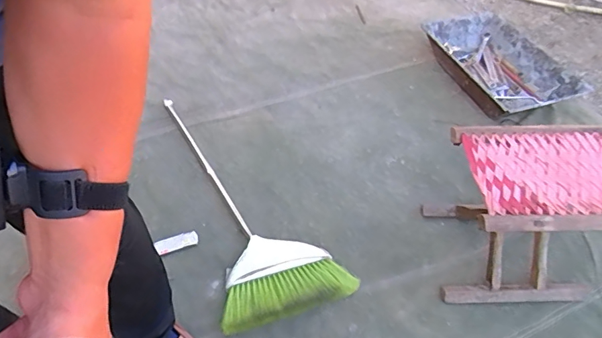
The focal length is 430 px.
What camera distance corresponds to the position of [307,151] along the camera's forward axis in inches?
47.09

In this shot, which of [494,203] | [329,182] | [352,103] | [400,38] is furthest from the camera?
[400,38]

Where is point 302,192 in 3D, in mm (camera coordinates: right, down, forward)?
(3, 60, 1107)

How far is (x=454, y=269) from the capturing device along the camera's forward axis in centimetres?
96.3

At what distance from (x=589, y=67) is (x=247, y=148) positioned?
1.14 meters

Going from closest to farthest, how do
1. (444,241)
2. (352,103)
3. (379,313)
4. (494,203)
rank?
(494,203)
(379,313)
(444,241)
(352,103)

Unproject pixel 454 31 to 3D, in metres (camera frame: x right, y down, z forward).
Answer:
(0.527, -0.471, 1.469)

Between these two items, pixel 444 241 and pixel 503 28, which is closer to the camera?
pixel 444 241

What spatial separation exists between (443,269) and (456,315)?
106 mm

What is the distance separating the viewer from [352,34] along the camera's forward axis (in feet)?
5.14

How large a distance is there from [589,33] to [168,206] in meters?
1.51

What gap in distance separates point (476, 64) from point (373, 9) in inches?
21.49

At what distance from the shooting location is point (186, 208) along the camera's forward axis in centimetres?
109.6

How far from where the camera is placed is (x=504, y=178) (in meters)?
0.77

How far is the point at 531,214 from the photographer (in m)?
0.71

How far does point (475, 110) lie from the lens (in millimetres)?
1272

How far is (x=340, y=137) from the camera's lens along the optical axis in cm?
123.2

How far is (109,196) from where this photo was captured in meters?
0.32

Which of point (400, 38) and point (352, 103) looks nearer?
point (352, 103)

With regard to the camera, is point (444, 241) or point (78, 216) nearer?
point (78, 216)

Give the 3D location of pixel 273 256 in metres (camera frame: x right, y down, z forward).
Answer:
(-0.061, 0.193, 0.946)

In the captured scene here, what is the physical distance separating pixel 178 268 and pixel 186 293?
0.07 m

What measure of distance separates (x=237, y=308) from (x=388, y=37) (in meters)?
1.13
